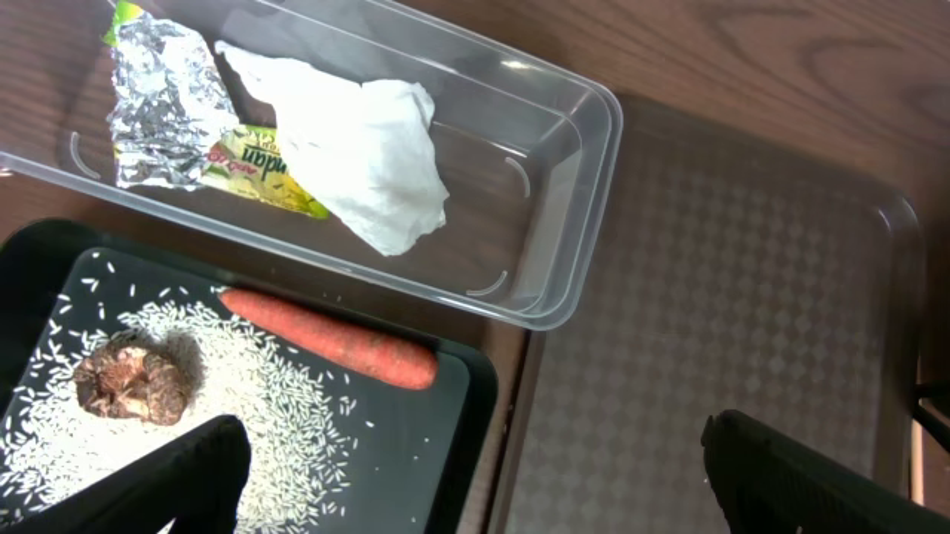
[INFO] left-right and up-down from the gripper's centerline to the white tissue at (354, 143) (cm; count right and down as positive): [-7.5, -1.2]
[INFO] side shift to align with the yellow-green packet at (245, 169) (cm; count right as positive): -14.1
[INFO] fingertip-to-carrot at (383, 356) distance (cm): 19.7
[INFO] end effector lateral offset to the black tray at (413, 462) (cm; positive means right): -4.1
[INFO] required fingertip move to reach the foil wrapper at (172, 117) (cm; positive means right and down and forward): [-18.0, -2.8, +22.1]
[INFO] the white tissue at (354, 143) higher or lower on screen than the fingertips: higher
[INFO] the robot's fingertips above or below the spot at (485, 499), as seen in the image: above
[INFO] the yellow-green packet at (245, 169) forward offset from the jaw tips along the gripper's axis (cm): 21.6
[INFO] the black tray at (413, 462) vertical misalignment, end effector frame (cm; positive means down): +17.2
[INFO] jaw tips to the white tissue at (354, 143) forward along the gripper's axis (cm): 22.3
